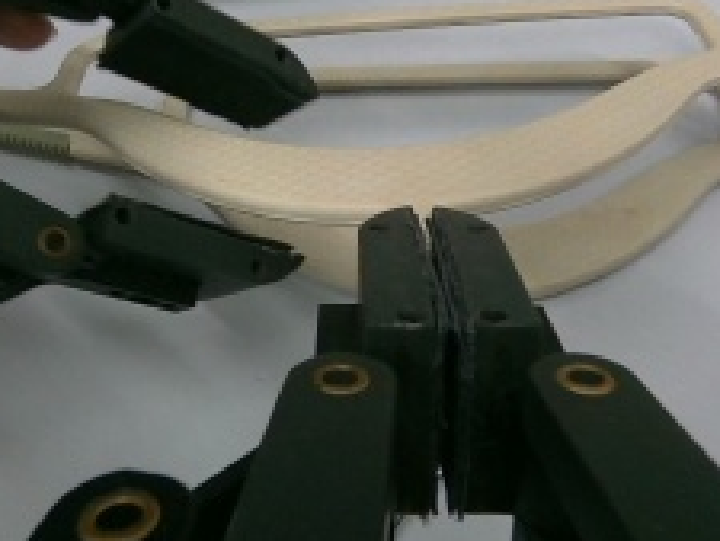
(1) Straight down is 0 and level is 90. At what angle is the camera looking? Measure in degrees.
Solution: 26
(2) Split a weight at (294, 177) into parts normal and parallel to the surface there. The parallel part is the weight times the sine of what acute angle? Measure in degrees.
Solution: 17
